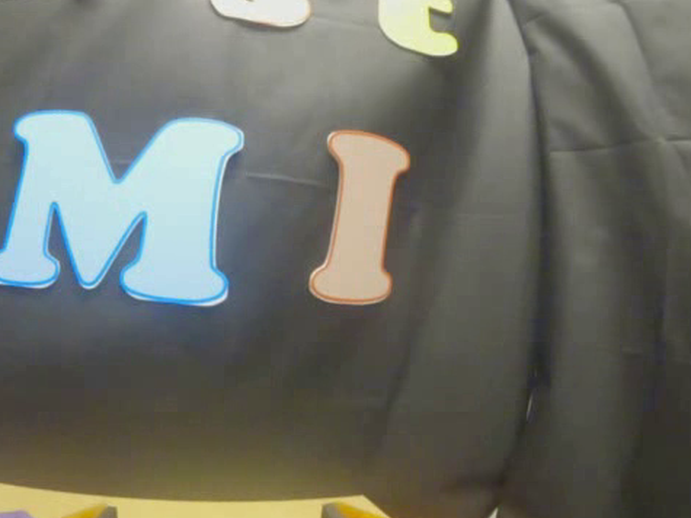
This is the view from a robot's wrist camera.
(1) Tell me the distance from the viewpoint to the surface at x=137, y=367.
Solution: 59 cm.
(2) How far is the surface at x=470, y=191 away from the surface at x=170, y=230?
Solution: 54 cm.
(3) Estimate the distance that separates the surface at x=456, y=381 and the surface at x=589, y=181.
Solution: 48 cm.
